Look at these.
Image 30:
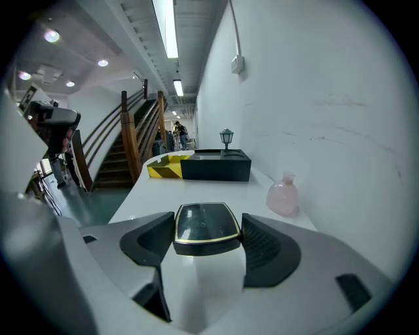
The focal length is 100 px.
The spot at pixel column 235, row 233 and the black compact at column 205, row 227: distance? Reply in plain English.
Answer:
The estimated distance from the black compact at column 205, row 227 to the spot at pixel column 235, row 233 is 29 mm.
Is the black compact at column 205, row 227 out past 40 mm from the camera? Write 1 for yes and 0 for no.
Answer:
1
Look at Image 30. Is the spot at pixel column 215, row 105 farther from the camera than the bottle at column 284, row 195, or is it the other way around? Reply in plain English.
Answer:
Out of the spot at pixel column 215, row 105 and the bottle at column 284, row 195, the one further from the camera is the spot at pixel column 215, row 105.
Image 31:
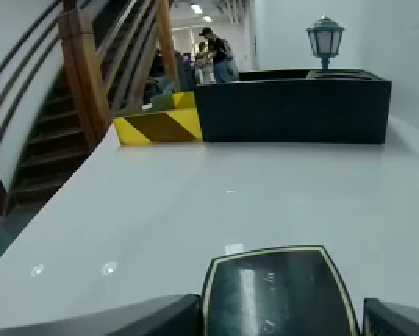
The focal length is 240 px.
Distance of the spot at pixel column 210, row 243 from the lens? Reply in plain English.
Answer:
Judging by eye, the spot at pixel column 210, row 243 is 165 mm from the camera.
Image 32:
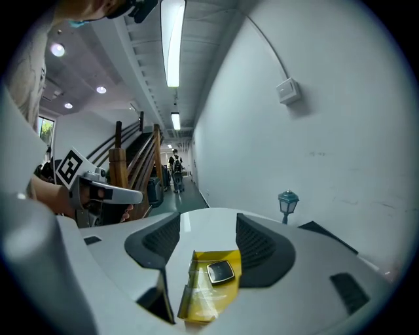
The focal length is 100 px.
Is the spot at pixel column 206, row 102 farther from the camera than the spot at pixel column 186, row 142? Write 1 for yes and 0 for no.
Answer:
0
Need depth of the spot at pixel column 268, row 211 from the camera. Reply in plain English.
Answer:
The z-distance from the camera to the spot at pixel column 268, row 211 is 494 mm.
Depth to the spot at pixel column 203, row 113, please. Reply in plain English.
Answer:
The distance from the camera to the spot at pixel column 203, row 113 is 1869 mm.
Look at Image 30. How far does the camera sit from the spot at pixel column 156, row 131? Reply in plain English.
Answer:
The depth of the spot at pixel column 156, row 131 is 2706 mm.
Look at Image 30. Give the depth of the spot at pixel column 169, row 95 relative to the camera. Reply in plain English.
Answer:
The camera sees the spot at pixel column 169, row 95 at a depth of 3253 mm.
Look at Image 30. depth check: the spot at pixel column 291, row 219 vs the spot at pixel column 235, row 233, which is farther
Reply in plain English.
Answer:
Comparing the spot at pixel column 291, row 219 with the spot at pixel column 235, row 233, the object at greater depth is the spot at pixel column 291, row 219.
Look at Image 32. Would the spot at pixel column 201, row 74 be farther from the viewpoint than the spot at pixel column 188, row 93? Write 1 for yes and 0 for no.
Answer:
0
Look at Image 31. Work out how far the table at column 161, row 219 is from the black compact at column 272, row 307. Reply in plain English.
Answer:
From the table at column 161, row 219 to the black compact at column 272, row 307 it is 135 mm.
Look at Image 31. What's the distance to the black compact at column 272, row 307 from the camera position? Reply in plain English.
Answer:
Looking through the camera, the black compact at column 272, row 307 is about 85 mm away.
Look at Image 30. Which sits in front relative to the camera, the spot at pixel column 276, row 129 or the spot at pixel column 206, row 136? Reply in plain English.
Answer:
Looking at the spot at pixel column 276, row 129 and the spot at pixel column 206, row 136, what sits nearer the lens is the spot at pixel column 276, row 129.
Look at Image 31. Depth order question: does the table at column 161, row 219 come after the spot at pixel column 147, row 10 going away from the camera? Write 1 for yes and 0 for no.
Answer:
0
